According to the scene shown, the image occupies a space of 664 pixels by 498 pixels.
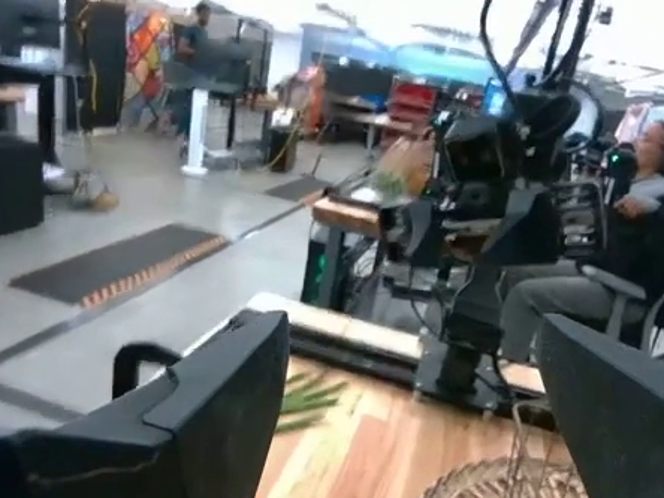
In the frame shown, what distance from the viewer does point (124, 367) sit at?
68.3 centimetres

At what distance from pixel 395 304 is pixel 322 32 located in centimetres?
364.6

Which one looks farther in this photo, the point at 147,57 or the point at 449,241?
the point at 147,57

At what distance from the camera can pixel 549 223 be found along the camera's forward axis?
15.02 inches

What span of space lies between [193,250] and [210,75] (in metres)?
2.461

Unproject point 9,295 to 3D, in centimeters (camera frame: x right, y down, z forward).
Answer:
(-164.1, 23.9, 263.0)

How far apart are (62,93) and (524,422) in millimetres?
4688

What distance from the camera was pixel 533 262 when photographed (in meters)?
0.382

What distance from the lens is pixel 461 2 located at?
190.33 inches

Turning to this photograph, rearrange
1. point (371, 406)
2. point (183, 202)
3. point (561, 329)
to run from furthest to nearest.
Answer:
1. point (183, 202)
2. point (371, 406)
3. point (561, 329)

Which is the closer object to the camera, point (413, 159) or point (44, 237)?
point (413, 159)

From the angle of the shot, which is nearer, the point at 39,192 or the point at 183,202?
the point at 39,192

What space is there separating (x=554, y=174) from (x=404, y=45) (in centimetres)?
522.4

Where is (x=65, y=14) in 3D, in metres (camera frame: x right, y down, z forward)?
(-2.172, -1.923, 4.171)

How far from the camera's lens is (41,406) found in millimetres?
1897

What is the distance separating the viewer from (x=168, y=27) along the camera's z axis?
16.678 feet

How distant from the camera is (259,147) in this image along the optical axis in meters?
5.855

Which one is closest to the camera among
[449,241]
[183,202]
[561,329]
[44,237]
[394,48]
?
[561,329]

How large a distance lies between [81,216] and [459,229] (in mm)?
4020

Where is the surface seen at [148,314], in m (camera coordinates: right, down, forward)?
(-0.961, 0.350, 2.660)

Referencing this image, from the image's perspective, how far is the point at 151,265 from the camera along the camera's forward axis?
3.265 m

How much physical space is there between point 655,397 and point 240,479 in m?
0.064

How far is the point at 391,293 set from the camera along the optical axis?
2945mm
